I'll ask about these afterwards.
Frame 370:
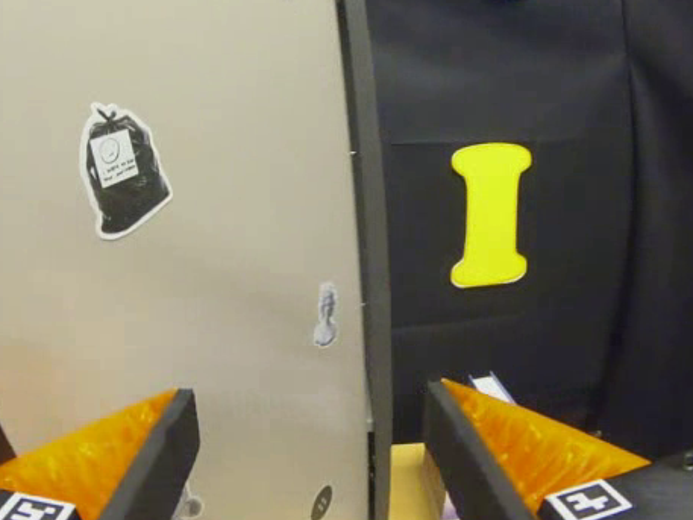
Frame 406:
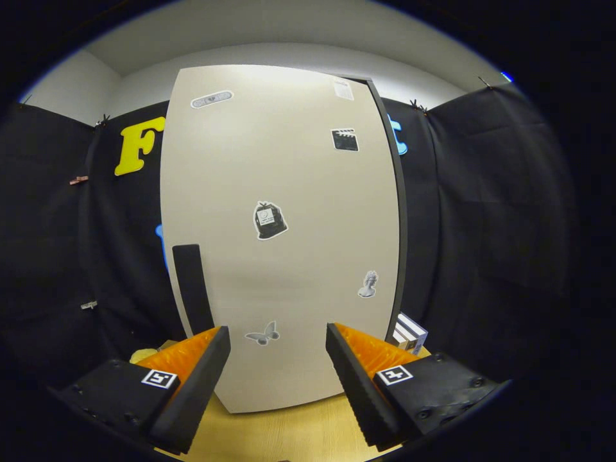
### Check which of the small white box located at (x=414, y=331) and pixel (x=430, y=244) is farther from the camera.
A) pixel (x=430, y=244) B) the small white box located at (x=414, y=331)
A)

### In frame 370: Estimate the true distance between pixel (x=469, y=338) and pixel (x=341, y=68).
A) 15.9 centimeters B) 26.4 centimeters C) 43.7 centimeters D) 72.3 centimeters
D)

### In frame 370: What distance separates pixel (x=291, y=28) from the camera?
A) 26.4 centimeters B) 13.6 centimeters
A)

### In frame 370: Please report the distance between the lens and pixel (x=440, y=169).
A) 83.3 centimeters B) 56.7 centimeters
A)

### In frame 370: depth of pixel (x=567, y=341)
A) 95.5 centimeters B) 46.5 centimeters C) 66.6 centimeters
A)

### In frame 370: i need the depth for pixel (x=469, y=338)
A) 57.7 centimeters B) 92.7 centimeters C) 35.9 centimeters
B)

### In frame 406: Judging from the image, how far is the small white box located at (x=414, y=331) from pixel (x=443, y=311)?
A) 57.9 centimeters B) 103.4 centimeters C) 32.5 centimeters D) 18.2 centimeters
A)

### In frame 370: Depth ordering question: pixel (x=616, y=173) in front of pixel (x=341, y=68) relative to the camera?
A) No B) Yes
A)

